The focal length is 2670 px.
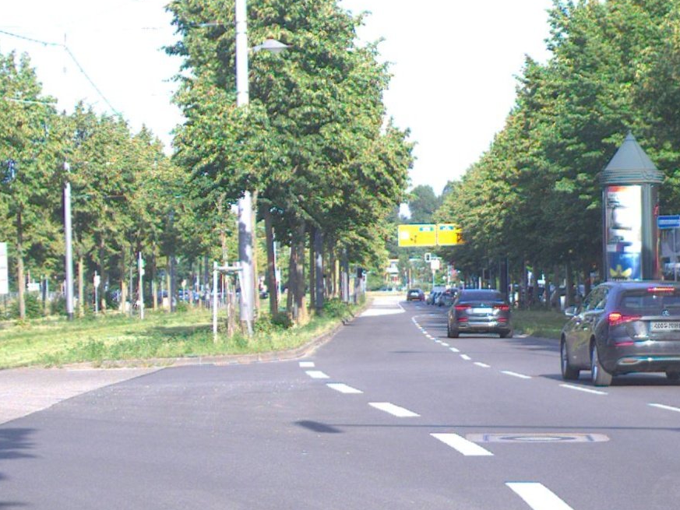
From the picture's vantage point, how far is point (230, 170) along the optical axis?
56.5 m

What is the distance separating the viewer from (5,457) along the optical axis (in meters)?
22.0

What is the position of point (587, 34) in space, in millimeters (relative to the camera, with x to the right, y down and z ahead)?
(6989, -6179, 75385)

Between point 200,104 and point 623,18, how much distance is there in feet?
55.5

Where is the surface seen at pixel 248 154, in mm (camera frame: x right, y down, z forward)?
(-1903, -2071, 55672)

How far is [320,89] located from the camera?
64.9m

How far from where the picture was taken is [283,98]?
66.7 metres

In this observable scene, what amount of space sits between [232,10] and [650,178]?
12.5 metres

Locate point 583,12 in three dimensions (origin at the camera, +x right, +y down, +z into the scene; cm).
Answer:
(688, -683, 7556)

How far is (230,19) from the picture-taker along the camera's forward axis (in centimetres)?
6554

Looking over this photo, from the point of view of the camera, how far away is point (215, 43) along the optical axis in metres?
63.9

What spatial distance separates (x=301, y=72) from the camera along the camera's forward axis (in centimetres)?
6542

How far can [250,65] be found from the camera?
66302mm

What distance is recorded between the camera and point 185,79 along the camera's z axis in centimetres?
6498
